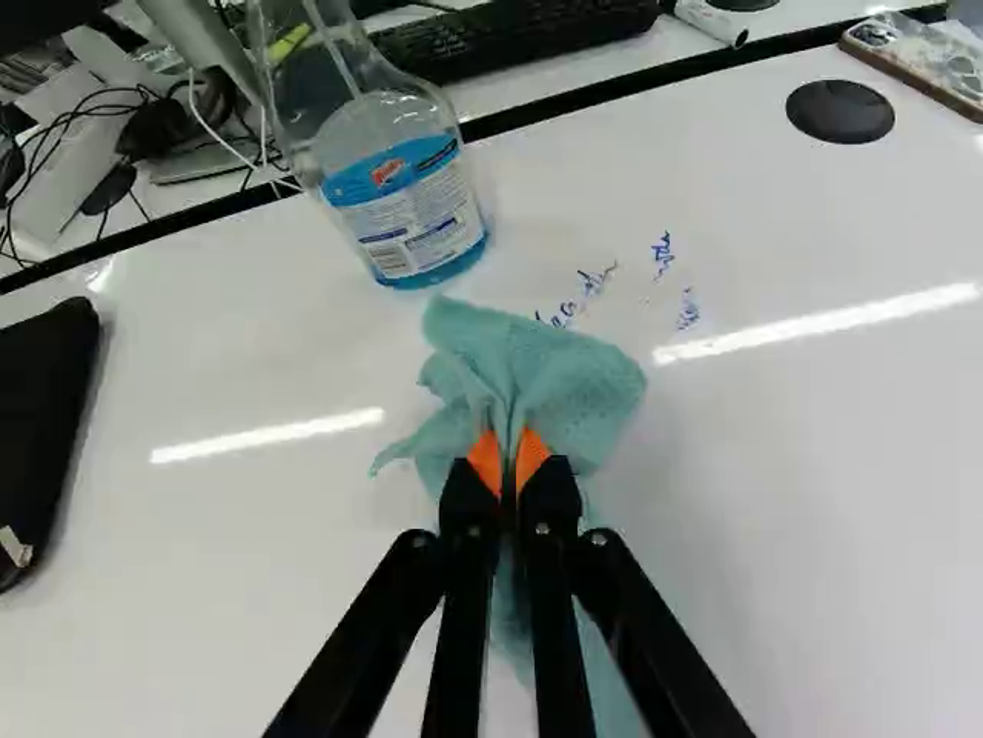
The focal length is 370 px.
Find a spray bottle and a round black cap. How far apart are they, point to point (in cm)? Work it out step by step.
Spray bottle: at (403, 191), depth: about 24.2 cm
Round black cap: at (842, 113), depth: about 32.0 cm
Difference in the image plane: about 39.2 cm
Depth difference = 32.0 - 24.2 = 7.8 cm
Total distance = sqrt(difference in the image plane^2 + depth difference^2) = sqrt(39.2^2 + 7.8^2) = 40.0 cm
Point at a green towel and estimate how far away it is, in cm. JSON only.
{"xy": [561, 378], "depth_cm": 16.0}
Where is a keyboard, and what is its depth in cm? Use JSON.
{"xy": [516, 33], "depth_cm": 39.1}
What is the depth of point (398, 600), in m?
0.10
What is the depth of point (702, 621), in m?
0.20
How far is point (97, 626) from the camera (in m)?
0.26
